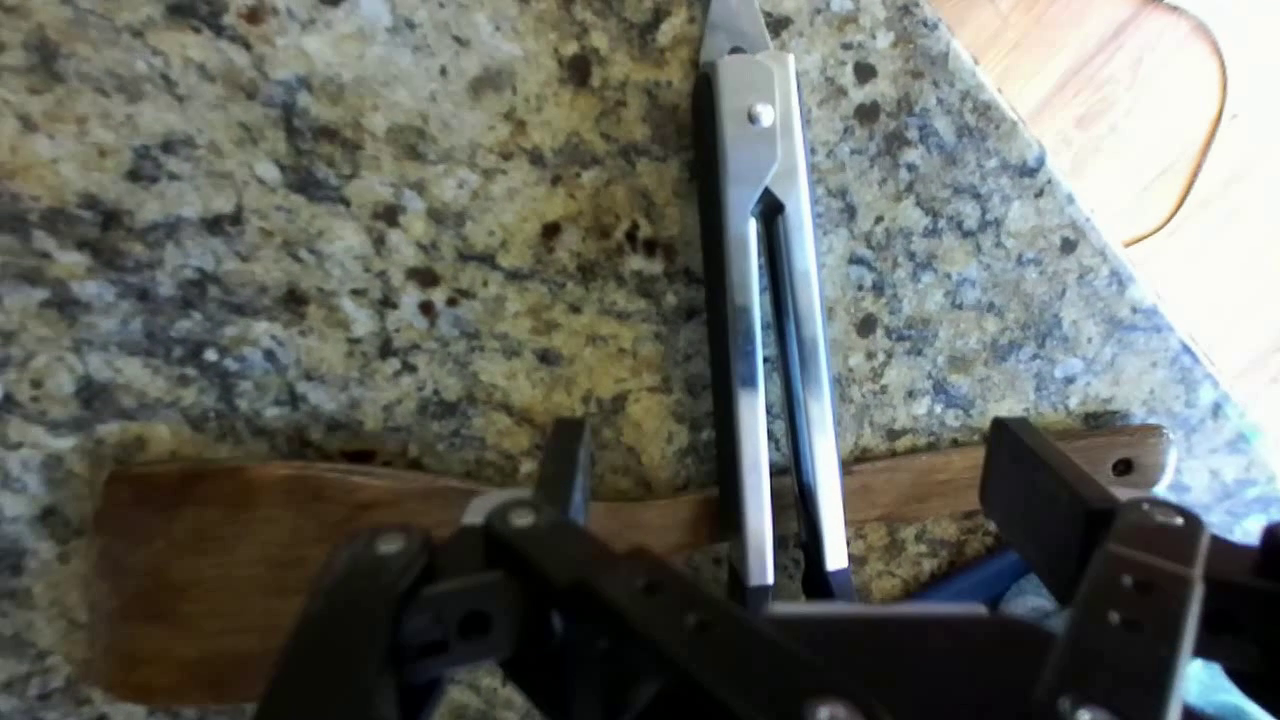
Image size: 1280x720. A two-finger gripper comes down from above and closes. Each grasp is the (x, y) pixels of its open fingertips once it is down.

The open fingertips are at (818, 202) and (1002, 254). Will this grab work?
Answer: No

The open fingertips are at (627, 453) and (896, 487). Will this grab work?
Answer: Yes

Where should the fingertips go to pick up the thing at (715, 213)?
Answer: [[657, 333], [852, 365]]

